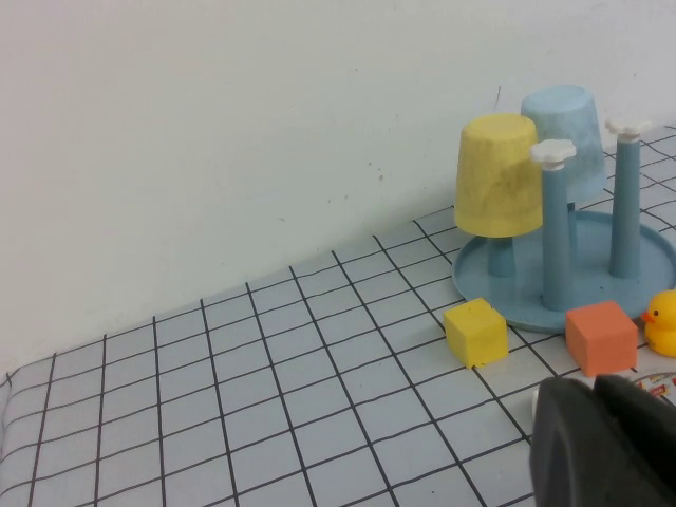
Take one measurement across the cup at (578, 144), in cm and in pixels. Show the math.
Actual span ~ 9.8 cm
Edges: (547, 88), (602, 187)
Apparent span = sqrt((602 - 547)**2 + (187 - 88)**2) = 113 px
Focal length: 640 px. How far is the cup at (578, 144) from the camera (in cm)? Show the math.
Depth = focal length * actual span / apparent span = 640 * 9.8 / 113 = 55.5 cm
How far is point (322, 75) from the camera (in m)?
0.59
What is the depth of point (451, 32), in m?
0.62
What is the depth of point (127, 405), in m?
0.52
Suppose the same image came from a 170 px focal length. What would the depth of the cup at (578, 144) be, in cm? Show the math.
Depth = focal length * actual span / apparent span = 170 * 9.8 / 113 = 14.7 cm
